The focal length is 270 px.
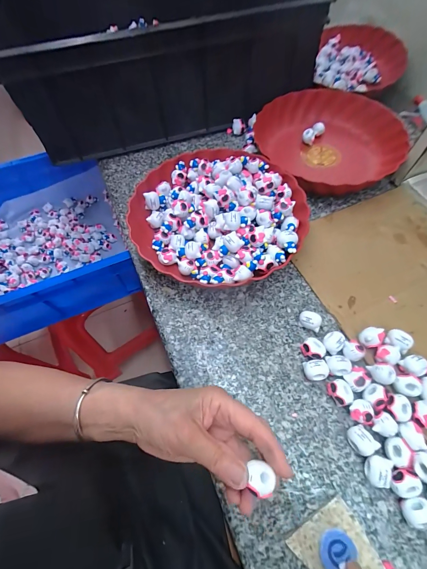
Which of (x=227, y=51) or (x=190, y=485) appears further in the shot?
(x=227, y=51)

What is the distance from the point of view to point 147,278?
38.0 centimetres

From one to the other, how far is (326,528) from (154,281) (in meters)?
0.317

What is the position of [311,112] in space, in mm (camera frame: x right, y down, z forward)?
(184, -323, 508)

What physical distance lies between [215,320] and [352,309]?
175 mm

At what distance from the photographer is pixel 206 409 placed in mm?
230

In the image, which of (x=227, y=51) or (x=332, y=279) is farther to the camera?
(x=227, y=51)

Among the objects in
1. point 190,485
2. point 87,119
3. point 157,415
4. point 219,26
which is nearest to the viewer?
point 157,415

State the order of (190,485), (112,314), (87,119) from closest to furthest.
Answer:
(190,485), (87,119), (112,314)

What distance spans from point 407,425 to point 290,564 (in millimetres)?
167

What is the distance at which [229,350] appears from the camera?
0.327 m

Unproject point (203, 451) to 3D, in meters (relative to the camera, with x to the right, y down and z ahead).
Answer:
(-0.008, 0.127, 0.207)

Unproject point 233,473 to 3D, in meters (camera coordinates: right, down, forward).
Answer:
(0.015, 0.139, 0.199)

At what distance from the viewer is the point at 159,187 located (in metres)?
0.408

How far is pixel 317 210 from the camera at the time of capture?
428 mm

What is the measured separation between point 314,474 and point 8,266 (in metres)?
0.770

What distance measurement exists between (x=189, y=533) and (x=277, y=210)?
16.18 inches

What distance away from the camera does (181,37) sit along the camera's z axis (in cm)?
39.0

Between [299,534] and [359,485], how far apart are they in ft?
0.241

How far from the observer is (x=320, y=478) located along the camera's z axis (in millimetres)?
265

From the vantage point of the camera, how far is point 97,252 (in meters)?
0.688

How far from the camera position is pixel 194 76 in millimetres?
486

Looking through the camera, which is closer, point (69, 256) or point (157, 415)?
point (157, 415)
